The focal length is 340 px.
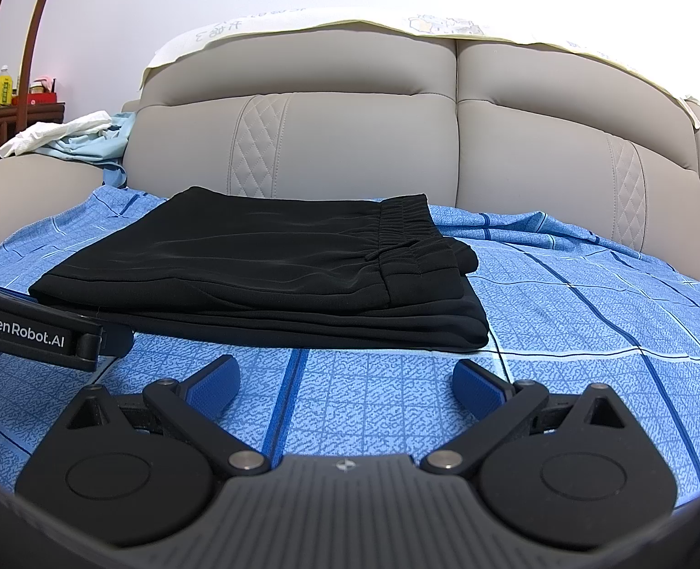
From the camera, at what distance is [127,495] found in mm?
41

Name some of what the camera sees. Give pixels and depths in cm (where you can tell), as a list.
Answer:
- beige leather sofa (351, 140): 50.4 cm
- wooden cabinet (13, 122)

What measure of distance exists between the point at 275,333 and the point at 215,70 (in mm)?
641

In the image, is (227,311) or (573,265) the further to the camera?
(573,265)

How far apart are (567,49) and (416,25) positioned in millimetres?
307

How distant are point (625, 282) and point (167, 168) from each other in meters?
0.731

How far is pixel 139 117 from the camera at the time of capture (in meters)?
0.600

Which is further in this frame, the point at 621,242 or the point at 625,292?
the point at 621,242

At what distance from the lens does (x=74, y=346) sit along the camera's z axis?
85 millimetres

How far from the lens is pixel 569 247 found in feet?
1.369

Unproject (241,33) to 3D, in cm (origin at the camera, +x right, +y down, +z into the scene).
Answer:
(-22.3, -51.5, 53.0)

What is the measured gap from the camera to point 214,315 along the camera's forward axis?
0.170 m

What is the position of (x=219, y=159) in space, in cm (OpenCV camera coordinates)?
(-22.8, -21.8, 53.3)

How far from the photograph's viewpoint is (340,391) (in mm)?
134

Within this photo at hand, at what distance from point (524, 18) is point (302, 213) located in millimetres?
642

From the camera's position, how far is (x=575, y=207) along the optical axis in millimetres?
450

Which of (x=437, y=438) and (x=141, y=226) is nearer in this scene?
(x=437, y=438)

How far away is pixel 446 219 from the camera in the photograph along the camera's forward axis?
0.438m
